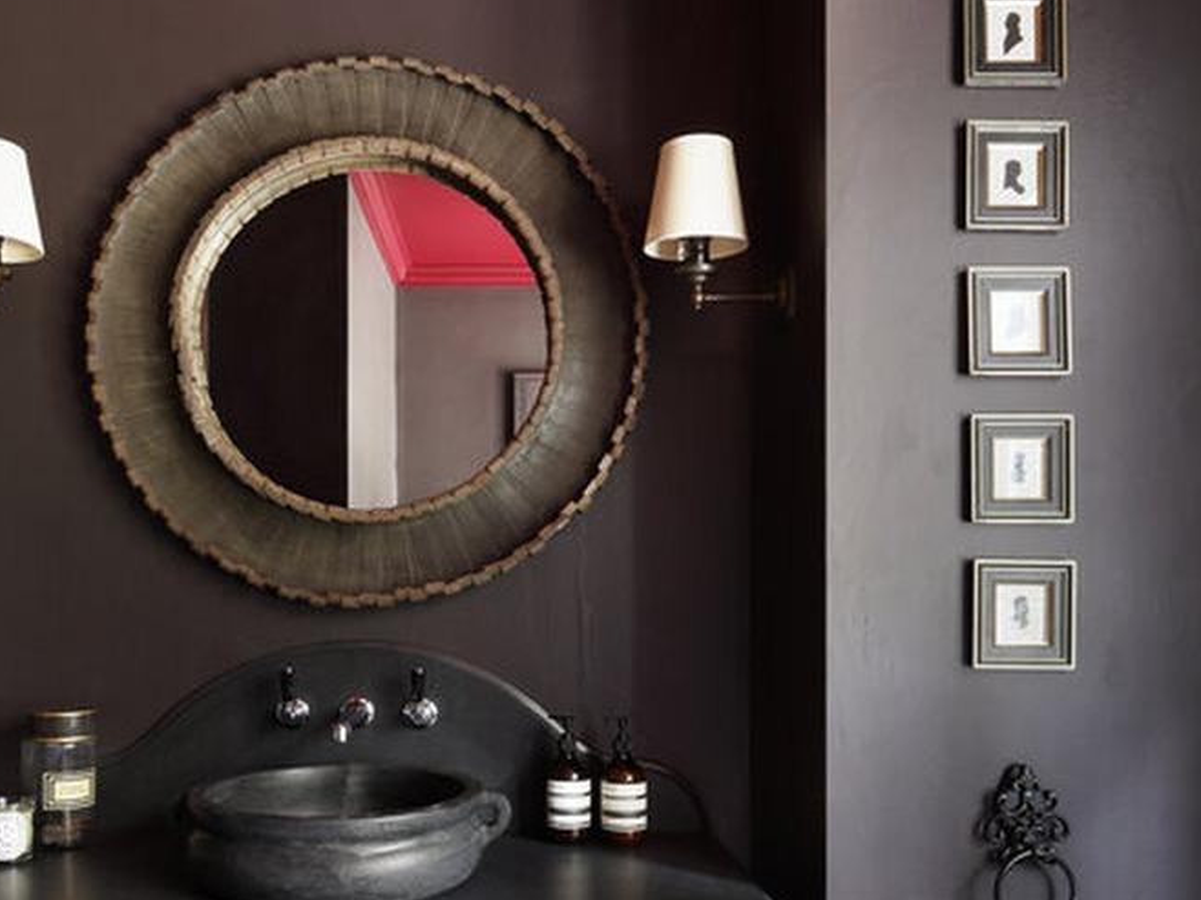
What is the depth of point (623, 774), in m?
2.164
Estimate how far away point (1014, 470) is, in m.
1.883
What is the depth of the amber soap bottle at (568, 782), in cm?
217.8
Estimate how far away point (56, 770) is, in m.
2.154
